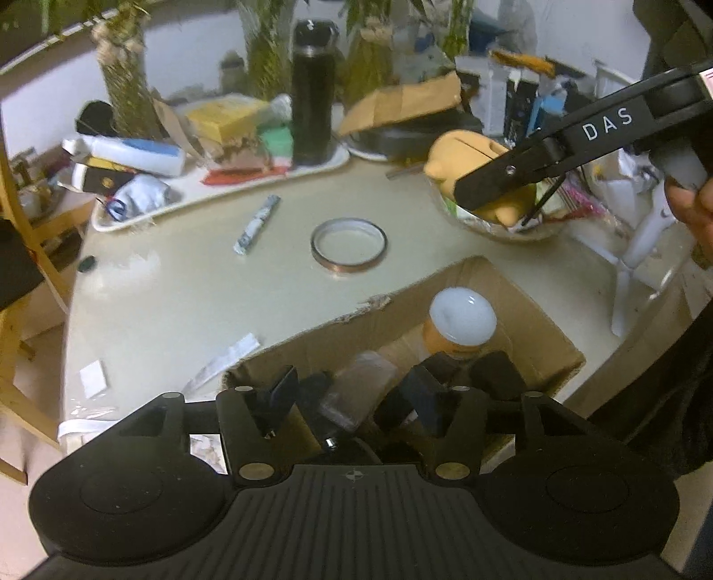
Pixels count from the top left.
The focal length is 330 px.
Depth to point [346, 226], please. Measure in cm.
Approximately 40.2 centimetres.
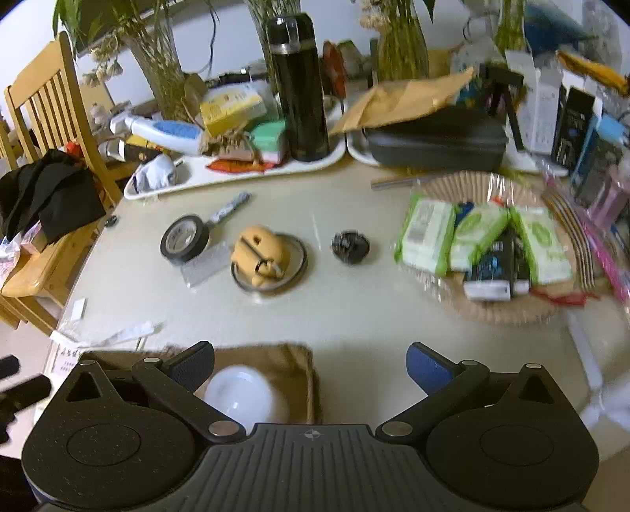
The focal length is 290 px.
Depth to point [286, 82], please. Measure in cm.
Approximately 34.1 centimetres.
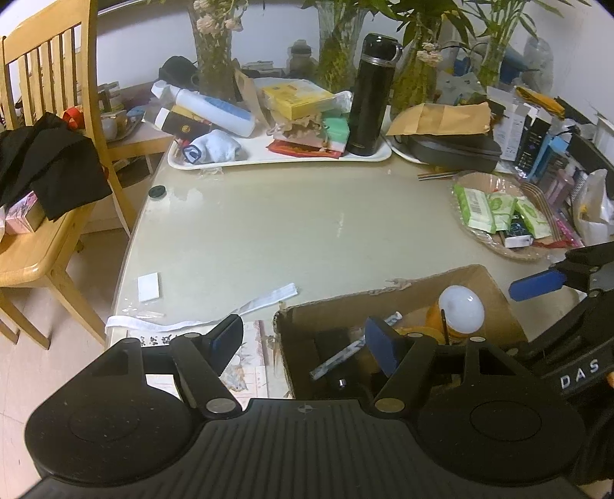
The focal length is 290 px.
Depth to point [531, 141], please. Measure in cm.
Approximately 49.4 centimetres.
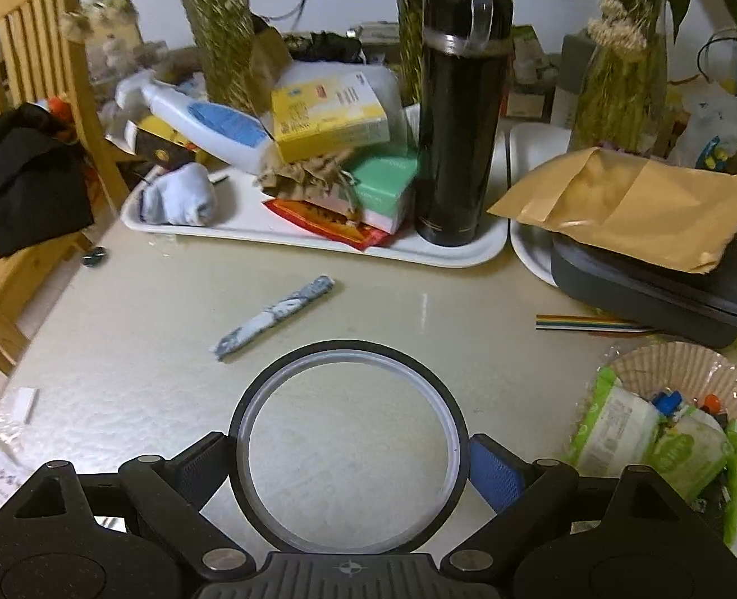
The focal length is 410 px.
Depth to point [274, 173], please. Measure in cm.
Approximately 34.7 centimetres.
